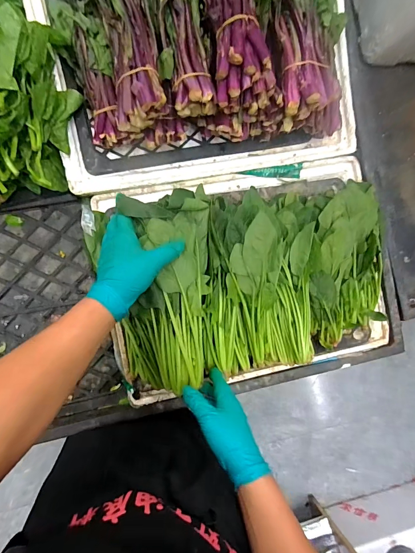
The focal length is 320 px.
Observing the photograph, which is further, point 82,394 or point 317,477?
point 317,477

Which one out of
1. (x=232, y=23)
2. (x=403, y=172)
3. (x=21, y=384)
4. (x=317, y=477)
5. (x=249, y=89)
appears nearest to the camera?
(x=21, y=384)

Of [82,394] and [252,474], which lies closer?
[252,474]

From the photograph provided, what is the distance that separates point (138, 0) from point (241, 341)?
0.51 m

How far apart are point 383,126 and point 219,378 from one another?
0.64 m

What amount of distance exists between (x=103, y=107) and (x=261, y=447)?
129.7cm

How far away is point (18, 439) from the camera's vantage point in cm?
28.7

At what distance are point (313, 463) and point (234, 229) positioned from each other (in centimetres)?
116.7

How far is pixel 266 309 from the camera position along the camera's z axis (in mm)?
523

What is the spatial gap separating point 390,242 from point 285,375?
323 mm

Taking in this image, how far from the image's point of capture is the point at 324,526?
1074mm

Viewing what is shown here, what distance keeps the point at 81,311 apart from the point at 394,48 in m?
0.77

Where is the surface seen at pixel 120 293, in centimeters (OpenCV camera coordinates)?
(-10.5, 2.0, 38.6)

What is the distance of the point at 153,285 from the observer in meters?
0.46

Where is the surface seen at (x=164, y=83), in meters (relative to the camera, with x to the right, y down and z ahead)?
(-0.063, -0.281, 0.477)

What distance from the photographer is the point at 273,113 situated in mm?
508

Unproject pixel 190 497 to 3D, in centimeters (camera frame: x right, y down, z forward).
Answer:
(-1.8, 23.7, 34.0)

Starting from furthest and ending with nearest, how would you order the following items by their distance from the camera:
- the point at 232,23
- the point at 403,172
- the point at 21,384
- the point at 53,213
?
1. the point at 403,172
2. the point at 53,213
3. the point at 232,23
4. the point at 21,384

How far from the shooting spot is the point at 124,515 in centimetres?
29.5

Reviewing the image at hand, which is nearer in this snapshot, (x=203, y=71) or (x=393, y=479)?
(x=203, y=71)

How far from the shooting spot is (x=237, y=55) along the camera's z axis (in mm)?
411

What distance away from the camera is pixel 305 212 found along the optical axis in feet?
1.76

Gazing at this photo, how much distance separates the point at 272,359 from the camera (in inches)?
22.05
